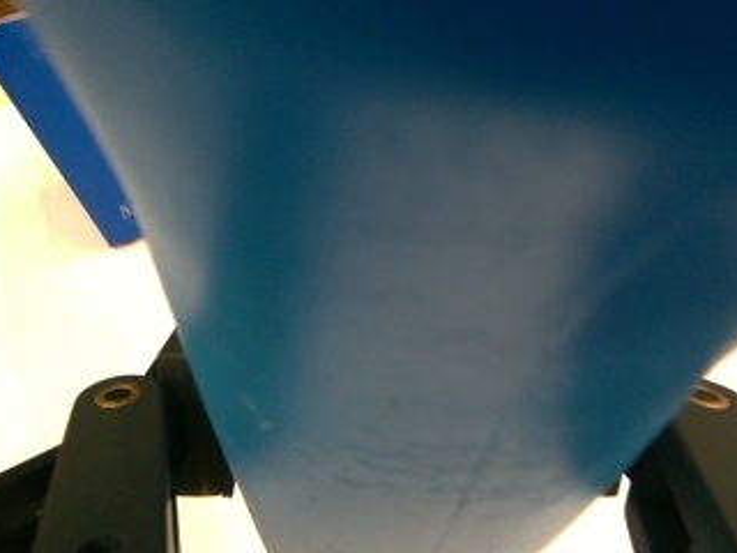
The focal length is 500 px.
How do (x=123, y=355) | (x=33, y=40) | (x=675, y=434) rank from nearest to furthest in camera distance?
(x=675, y=434)
(x=33, y=40)
(x=123, y=355)

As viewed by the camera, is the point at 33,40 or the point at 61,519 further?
the point at 33,40

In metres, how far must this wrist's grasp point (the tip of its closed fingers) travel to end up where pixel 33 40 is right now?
0.228

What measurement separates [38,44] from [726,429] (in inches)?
11.44

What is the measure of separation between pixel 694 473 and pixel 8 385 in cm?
34.8

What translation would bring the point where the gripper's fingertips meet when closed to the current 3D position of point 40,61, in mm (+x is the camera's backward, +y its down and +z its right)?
(-119, -112, -161)

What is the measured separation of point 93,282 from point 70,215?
2.89 inches

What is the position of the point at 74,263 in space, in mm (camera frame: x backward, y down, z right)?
(-341, -9, -210)

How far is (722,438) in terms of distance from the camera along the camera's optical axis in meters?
0.070

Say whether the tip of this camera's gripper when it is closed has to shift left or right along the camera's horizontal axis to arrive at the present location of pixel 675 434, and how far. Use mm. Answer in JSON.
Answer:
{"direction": "right", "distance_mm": 42}

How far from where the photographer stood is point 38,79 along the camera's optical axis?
0.238m

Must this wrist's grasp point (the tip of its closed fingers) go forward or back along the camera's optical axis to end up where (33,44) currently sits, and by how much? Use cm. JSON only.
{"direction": "forward", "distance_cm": 11.3}

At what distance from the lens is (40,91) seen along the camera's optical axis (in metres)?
0.242

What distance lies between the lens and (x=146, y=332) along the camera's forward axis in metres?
0.310

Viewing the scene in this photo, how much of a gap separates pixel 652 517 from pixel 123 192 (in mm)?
326

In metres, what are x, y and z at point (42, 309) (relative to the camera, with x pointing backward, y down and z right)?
(-0.320, 0.023, -0.220)

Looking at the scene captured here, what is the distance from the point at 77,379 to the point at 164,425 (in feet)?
0.900

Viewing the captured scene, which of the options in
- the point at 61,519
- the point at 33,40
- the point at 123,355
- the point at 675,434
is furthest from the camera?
the point at 123,355

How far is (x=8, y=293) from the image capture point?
1.074 feet

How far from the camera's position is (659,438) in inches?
2.86

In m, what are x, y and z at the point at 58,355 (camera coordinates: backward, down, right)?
(-0.301, 0.050, -0.196)

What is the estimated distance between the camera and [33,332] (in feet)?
1.018

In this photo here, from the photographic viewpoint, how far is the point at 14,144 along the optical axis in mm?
417

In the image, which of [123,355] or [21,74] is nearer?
[21,74]

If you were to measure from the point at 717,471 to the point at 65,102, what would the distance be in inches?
11.86

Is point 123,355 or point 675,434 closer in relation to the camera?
point 675,434

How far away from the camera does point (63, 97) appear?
0.251m
